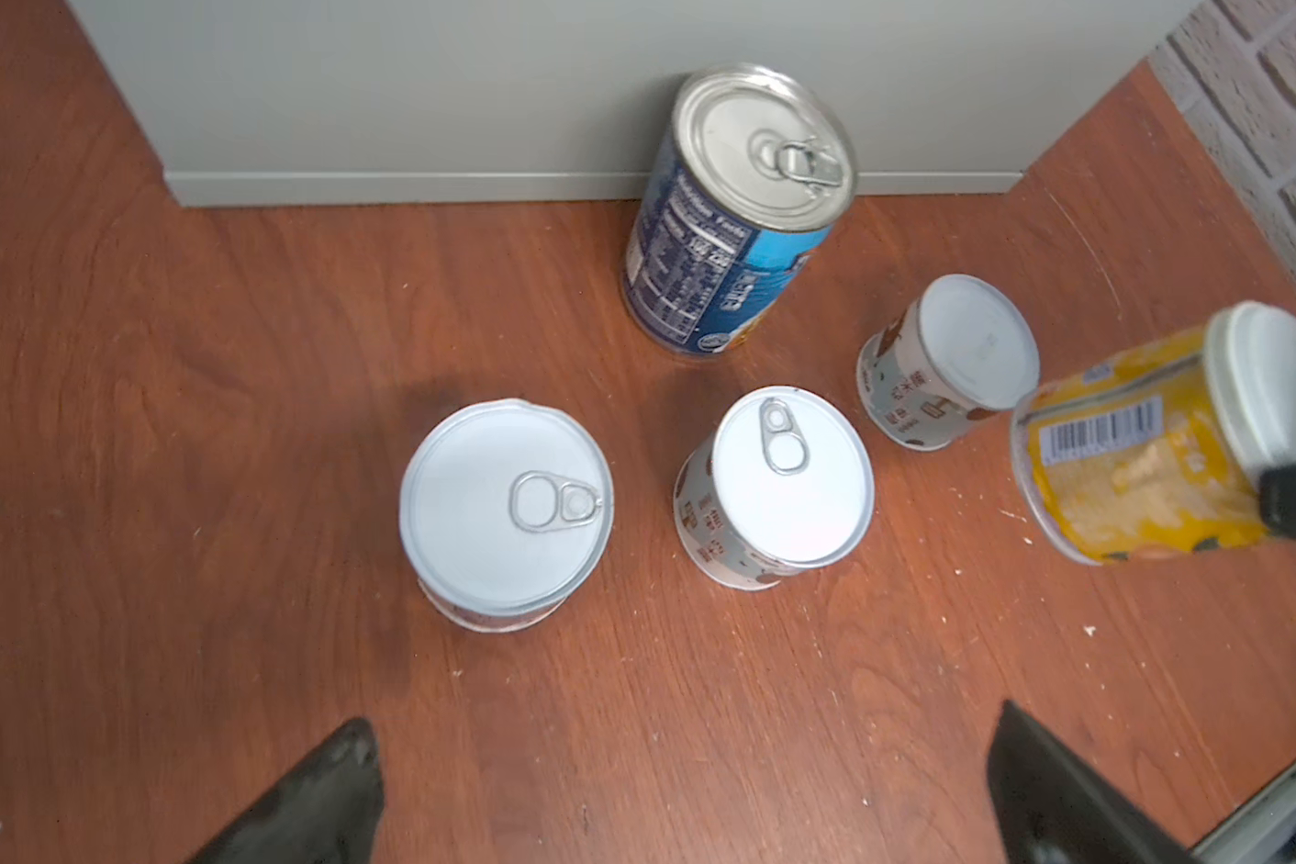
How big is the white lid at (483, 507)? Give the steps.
Physical span ~ 7.4 cm
Edge pixels: (399, 507), (611, 507)
Span in pixels = 611 - 399 = 212 px
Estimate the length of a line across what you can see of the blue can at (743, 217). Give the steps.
Physical span ~ 7.9 cm
Edge pixels: (648, 185), (818, 243)
Span in pixels = sqrt((818 - 648)**2 + (243 - 185)**2) = 180 px
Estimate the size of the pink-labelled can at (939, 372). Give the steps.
Physical span ~ 9.7 cm
Edge pixels: (880, 426), (1015, 306)
Span in pixels = sqrt((1015 - 880)**2 + (426 - 306)**2) = 181 px
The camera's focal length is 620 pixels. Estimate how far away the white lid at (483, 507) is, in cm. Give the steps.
Depth = focal length * physical span / span in pixels = 620 * 7.4 / 212 = 21.6 cm
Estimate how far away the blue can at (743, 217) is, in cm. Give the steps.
Depth = focal length * physical span / span in pixels = 620 * 7.9 / 180 = 27.2 cm
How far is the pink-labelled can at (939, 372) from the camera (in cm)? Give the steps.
Depth = focal length * physical span / span in pixels = 620 * 9.7 / 181 = 33.2 cm
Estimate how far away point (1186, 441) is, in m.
0.18
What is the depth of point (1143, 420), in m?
0.19
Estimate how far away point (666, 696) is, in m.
0.28
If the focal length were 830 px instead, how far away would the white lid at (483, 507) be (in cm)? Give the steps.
Depth = focal length * physical span / span in pixels = 830 * 7.4 / 212 = 29.0 cm
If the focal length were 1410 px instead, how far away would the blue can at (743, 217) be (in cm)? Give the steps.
Depth = focal length * physical span / span in pixels = 1410 * 7.9 / 180 = 61.9 cm
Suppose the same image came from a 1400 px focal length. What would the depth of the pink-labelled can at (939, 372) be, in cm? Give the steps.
Depth = focal length * physical span / span in pixels = 1400 * 9.7 / 181 = 75.0 cm
